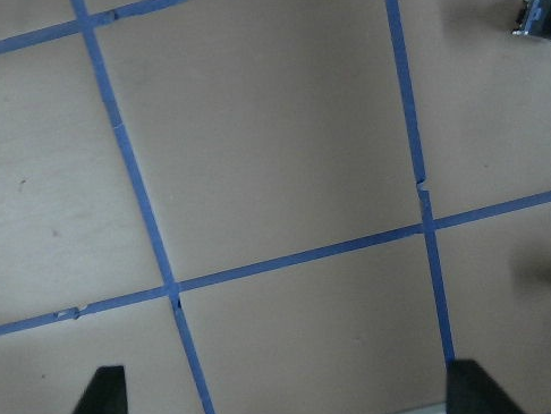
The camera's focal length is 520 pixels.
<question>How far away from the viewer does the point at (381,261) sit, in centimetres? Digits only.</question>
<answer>48.4</answer>
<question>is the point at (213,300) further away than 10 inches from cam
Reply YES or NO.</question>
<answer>YES</answer>
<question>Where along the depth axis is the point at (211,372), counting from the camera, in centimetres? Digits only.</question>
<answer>50.9</answer>
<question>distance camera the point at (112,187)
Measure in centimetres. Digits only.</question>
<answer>44.2</answer>
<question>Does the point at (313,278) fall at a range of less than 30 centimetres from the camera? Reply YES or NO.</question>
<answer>NO</answer>
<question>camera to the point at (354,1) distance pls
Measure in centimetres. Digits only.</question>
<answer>40.7</answer>
